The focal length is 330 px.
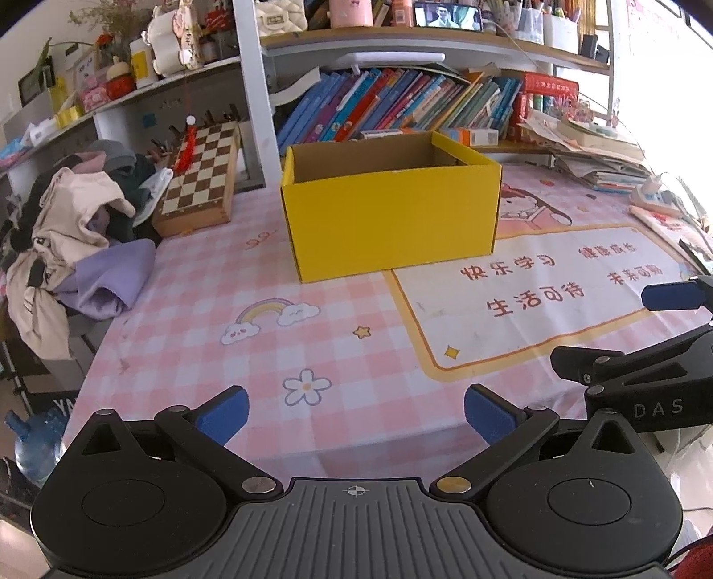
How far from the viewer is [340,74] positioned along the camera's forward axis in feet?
2.06

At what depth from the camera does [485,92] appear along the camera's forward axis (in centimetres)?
66.9

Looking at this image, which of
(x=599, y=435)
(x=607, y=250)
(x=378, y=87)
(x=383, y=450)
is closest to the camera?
(x=599, y=435)

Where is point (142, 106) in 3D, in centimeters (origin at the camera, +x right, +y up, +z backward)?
(-64.3, 60.0, -70.2)

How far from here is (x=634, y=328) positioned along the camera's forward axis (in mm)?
273

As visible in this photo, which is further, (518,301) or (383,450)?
(518,301)

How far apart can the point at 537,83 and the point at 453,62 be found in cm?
24.6

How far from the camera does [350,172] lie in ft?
1.66

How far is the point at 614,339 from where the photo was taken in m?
0.27

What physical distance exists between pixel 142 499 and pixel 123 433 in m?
0.03

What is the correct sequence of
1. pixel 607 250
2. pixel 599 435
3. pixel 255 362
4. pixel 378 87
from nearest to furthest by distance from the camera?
pixel 599 435
pixel 255 362
pixel 607 250
pixel 378 87

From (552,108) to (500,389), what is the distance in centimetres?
87.8

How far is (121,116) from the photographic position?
61.8cm

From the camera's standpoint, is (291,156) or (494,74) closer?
(291,156)

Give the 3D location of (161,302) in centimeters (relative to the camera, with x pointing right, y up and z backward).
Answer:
(-25.6, 0.7, -38.1)

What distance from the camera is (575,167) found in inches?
22.97

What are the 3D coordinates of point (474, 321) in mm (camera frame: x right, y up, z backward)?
(114, -14, -309)

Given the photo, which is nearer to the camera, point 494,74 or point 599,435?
point 599,435

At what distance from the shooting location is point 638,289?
12.57 inches

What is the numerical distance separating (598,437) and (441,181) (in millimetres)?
304

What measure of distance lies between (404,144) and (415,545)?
540 millimetres

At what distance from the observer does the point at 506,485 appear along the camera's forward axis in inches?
2.19

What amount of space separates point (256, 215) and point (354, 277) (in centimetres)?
28.1
